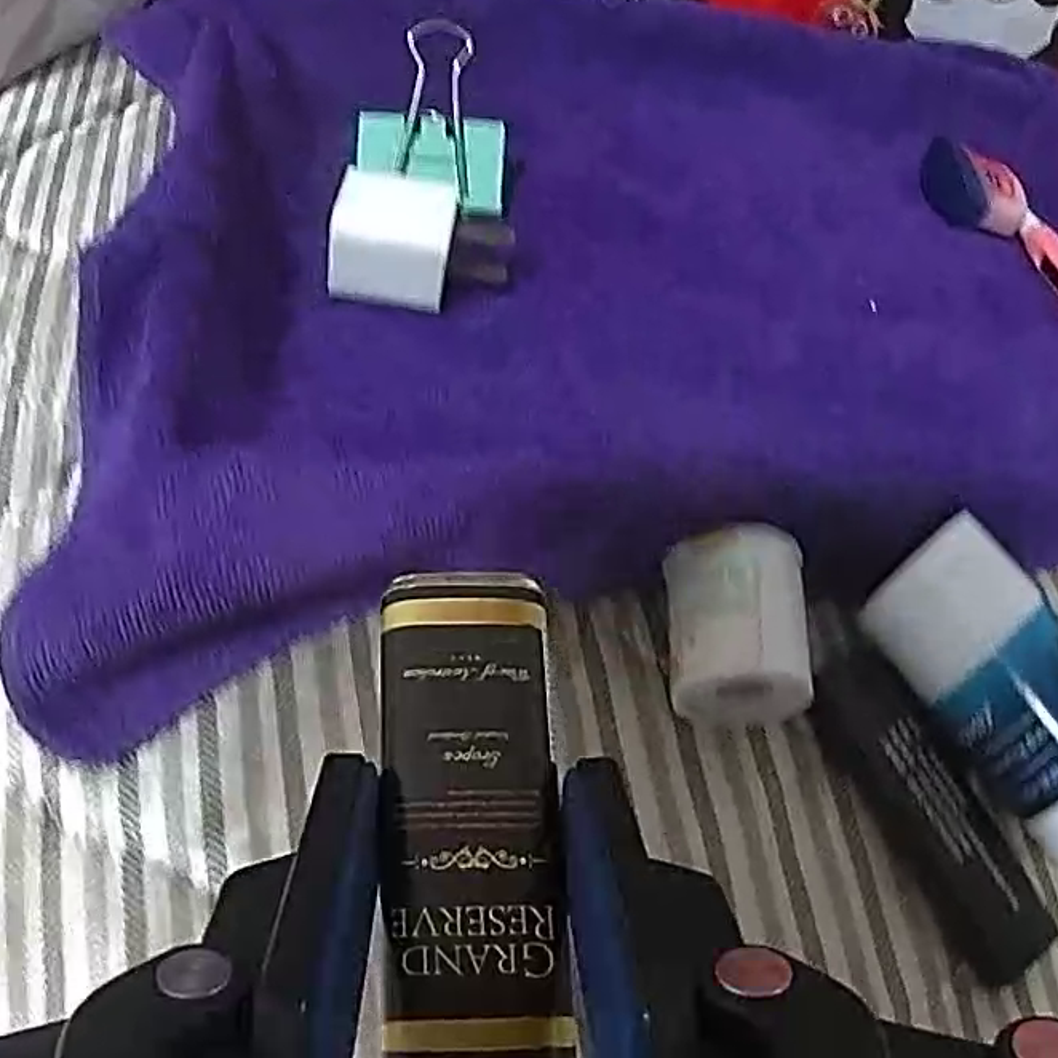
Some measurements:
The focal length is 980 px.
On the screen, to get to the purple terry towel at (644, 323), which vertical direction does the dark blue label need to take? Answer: up
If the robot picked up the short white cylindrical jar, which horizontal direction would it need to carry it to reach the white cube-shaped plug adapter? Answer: left
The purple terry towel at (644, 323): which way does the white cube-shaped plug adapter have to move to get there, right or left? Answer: right
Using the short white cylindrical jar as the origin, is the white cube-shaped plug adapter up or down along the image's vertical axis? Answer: up
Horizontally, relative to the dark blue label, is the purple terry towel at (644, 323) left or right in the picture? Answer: left
